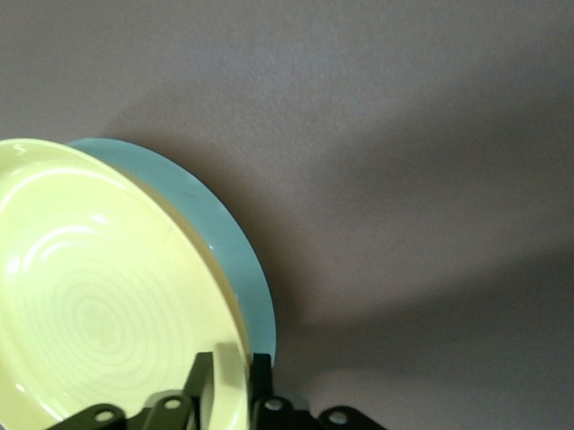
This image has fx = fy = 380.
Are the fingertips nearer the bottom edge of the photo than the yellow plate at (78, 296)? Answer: yes
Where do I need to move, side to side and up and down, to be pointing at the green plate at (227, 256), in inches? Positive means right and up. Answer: [-0.1, 2.0]
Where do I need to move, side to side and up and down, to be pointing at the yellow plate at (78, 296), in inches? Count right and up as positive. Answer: [-3.3, 1.0]
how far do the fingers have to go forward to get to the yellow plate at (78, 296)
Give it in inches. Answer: 1.6
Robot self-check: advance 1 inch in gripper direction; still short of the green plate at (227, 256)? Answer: no
